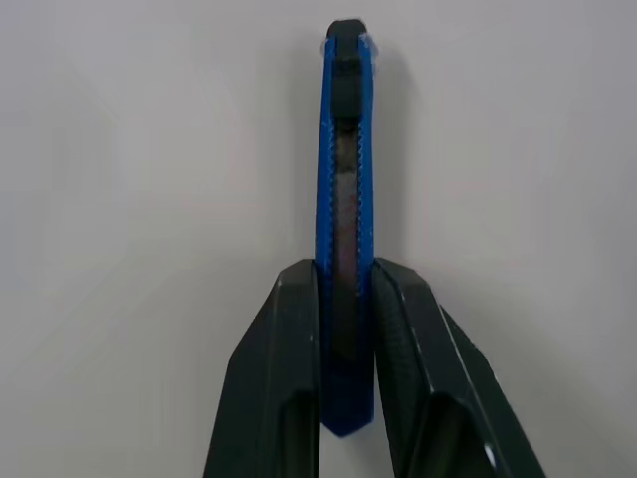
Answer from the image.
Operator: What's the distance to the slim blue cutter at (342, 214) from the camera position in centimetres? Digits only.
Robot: 9.4
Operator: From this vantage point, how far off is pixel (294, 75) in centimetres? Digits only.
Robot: 12.3
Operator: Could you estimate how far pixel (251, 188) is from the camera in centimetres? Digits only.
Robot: 11.0
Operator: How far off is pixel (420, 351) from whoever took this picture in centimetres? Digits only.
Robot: 6.3
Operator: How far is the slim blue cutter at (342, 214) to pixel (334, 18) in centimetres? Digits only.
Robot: 7.6
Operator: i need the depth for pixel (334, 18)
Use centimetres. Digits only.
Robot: 12.9
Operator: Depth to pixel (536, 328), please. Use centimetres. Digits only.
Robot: 9.3
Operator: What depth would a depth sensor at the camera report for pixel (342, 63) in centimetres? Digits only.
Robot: 10.2
